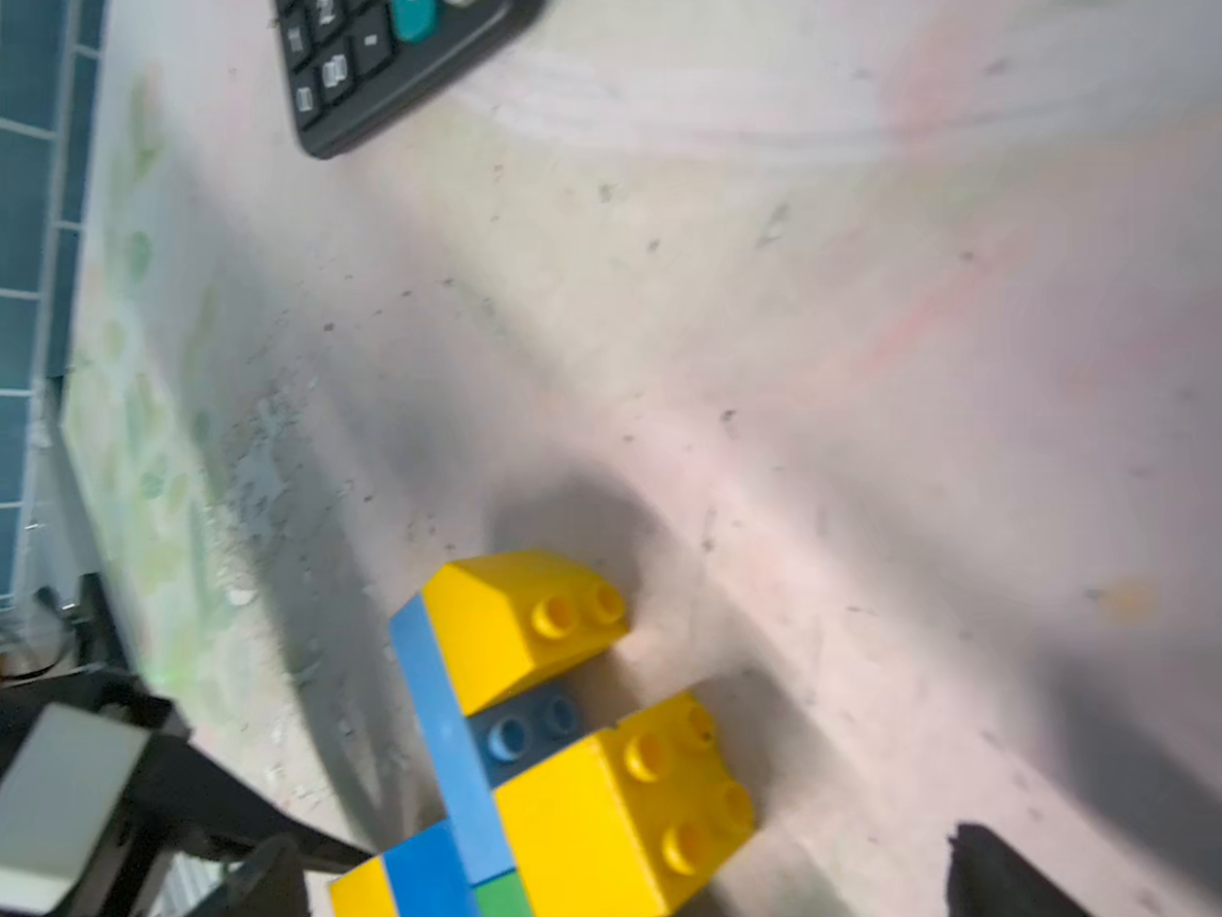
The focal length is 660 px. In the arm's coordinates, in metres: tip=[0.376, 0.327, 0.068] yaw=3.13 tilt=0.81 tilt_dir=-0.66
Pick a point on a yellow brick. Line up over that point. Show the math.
Yellow brick: pixel (629, 815)
Where the gripper would land: (784, 747)
Error right in the image ≈ -0.014 m
Error up in the image ≈ -0.005 m
Image right, in the arm's axes = (cos(yaw), sin(yaw)) = (cos(3.13), sin(3.13)) = (-1.000, 0.012)
Image up, in the arm's axes = (-sin(yaw), cos(yaw)) = (-0.012, -1.000)
Move = error right × image right + error up × image up = -0.014 × (-1.000, 0.012) + (-0.005) × (-0.012, -1.000) = (0.014, 0.005) m
Goal = tip + move = (0.376, 0.327) + (0.014, 0.005) = (0.390, 0.332) m
Distance to move = √(0.014² + 0.005²) = 0.015 m
Already lined up (within 0.02 m)? 0.015 < 0.02, so yes
